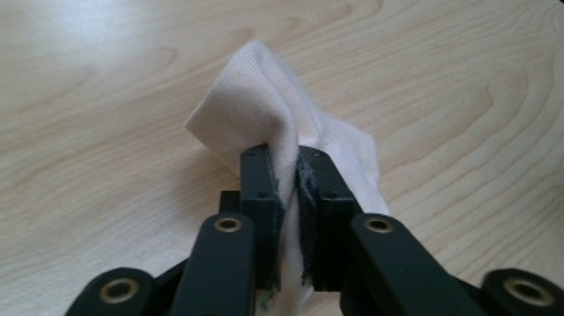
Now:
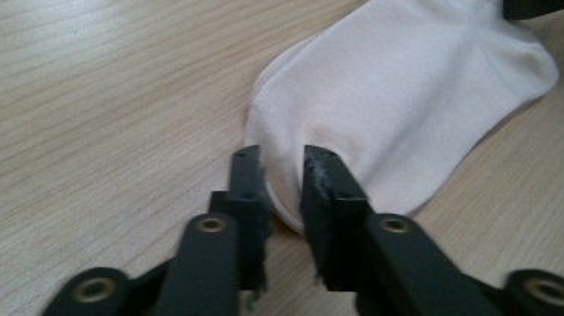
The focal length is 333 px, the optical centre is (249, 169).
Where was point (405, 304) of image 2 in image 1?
on the gripper
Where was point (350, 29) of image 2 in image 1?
out of view
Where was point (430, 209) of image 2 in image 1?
out of view
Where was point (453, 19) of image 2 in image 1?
out of view
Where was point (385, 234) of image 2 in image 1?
on the gripper
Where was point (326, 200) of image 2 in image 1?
on the gripper
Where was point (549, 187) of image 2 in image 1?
out of view
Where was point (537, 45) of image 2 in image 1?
out of view
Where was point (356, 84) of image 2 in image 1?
out of view
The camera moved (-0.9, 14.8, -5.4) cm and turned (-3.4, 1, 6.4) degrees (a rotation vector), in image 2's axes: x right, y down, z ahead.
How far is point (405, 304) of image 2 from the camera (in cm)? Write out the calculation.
Match in image 1: it moves with the camera, so can't triangulate
Estimated depth ≈ 5.3 cm
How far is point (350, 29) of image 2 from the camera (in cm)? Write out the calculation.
Match in image 1: out of view, so can't triangulate
Estimated depth ≈ 14.7 cm
